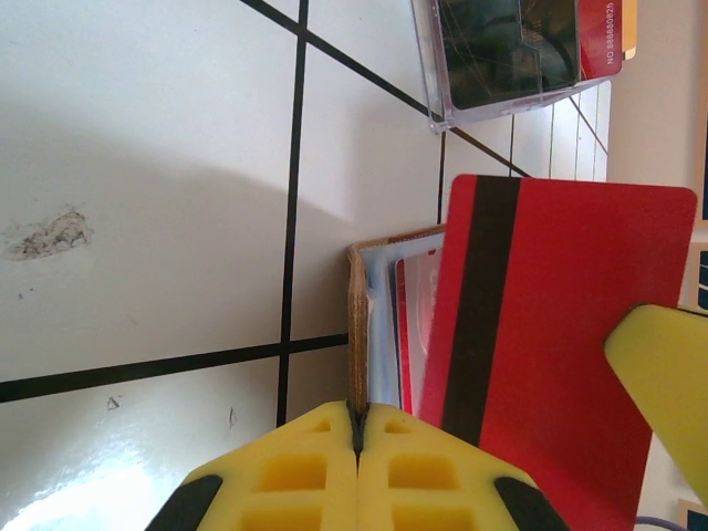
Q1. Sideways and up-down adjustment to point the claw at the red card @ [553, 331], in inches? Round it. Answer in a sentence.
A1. The offset is 2 inches right and 0 inches up.

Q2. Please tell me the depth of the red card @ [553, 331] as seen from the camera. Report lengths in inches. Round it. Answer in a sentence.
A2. The camera is 4 inches from the red card @ [553, 331].

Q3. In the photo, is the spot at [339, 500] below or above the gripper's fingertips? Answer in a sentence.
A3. In the photo, the spot at [339, 500] is below the gripper's fingertips.

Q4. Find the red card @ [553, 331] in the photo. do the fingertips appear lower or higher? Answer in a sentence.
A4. In the photo, the fingertips appear lower than the red card @ [553, 331].

